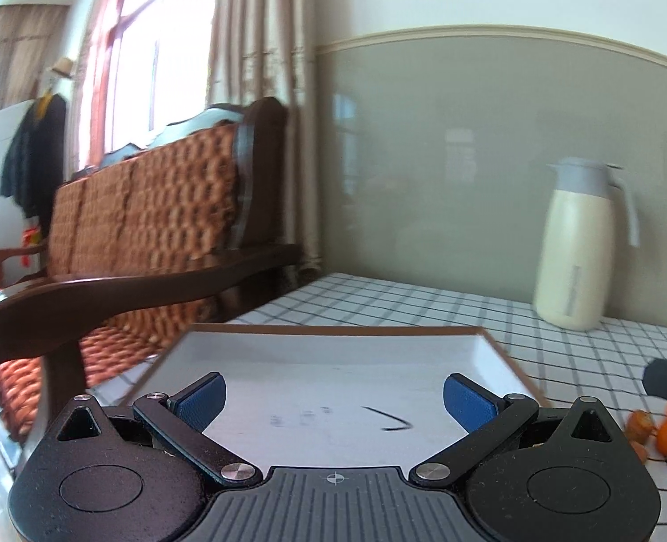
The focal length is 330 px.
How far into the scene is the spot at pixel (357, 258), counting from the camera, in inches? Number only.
29.7
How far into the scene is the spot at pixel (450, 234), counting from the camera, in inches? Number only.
25.1
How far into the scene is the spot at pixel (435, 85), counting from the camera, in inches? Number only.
23.1
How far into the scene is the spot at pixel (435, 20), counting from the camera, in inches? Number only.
21.9
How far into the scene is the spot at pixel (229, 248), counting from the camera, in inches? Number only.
25.3
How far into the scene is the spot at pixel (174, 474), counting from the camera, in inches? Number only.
2.1
